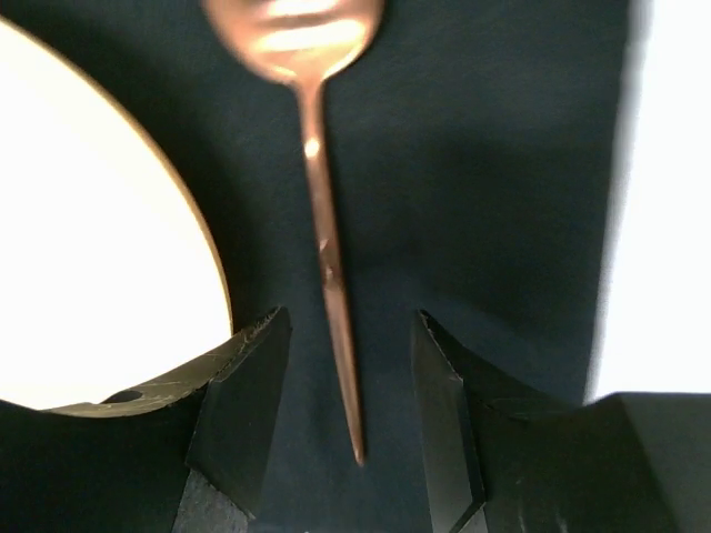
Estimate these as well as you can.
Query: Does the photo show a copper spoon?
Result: yes
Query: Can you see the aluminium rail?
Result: no
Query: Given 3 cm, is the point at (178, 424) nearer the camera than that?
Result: no
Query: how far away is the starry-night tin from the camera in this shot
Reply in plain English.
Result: I can't spot any starry-night tin.
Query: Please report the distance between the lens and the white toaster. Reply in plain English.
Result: I'd need a view that shows the white toaster, and this one doesn't.
